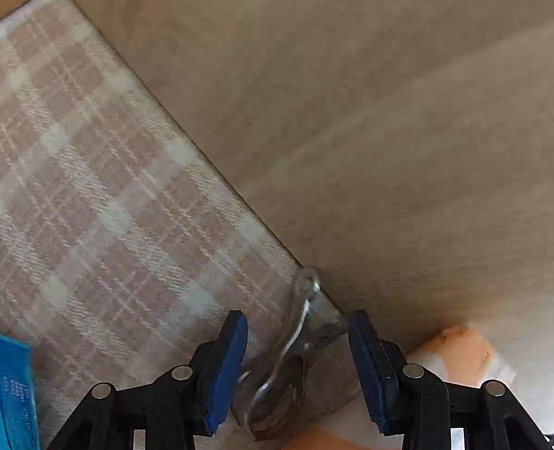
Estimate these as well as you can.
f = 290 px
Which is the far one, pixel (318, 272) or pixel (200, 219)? Pixel (318, 272).
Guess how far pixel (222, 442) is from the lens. About 10.5cm.
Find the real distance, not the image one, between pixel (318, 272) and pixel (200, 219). About 6.2cm.
